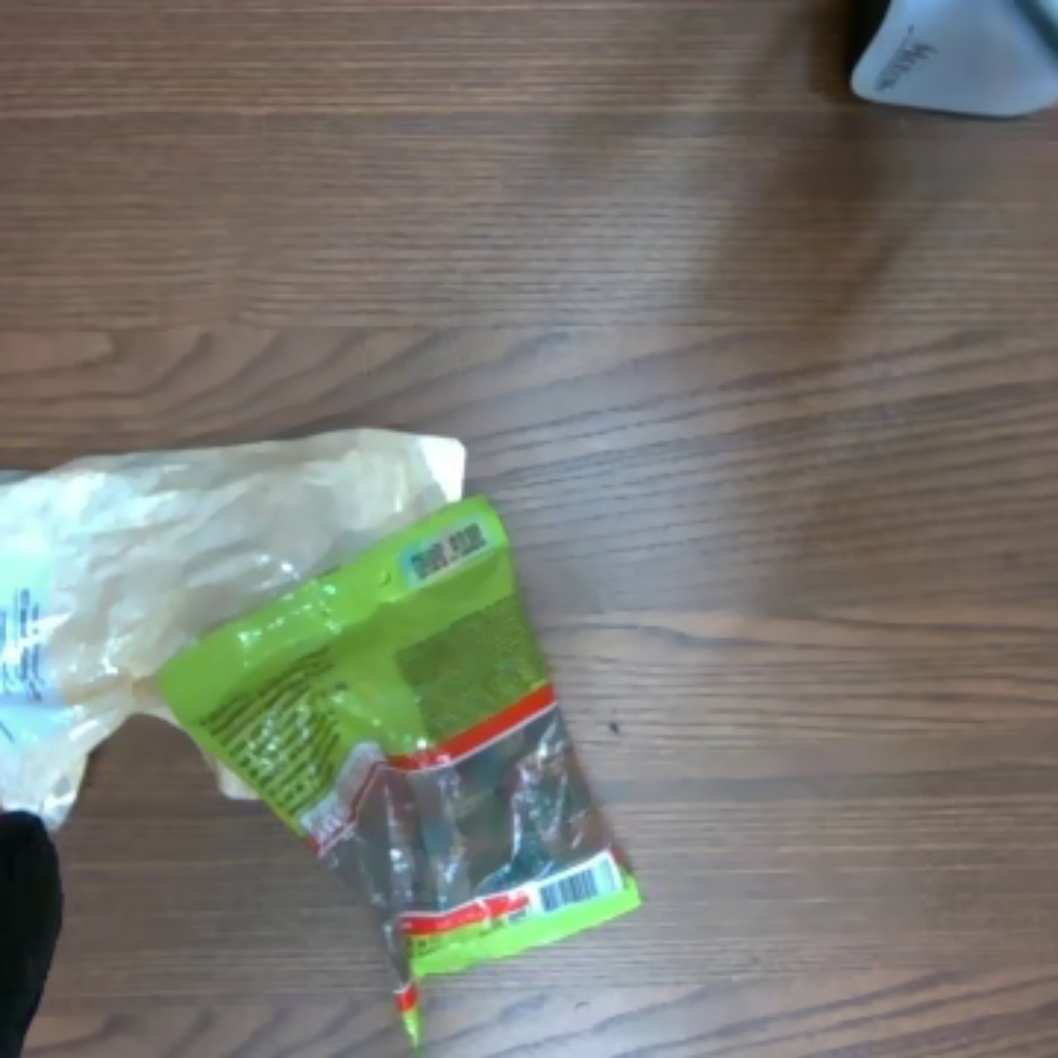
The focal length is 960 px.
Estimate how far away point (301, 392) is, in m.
0.397
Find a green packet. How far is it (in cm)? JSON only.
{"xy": [362, 695], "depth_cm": 36.5}
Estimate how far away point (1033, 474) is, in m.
0.418
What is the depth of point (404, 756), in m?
0.375
